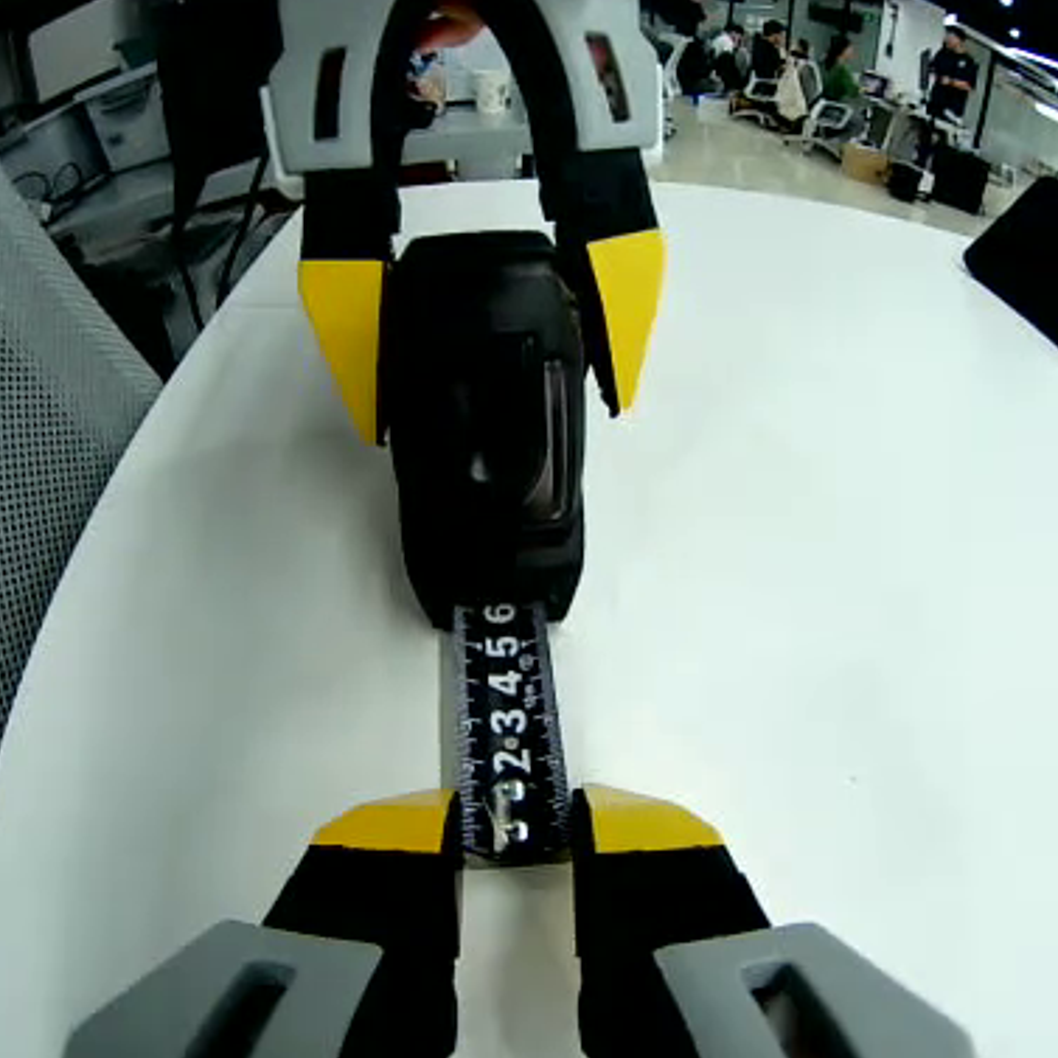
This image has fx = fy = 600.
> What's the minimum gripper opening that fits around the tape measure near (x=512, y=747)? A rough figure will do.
2 centimeters
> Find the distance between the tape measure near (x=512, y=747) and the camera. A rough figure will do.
13 centimeters
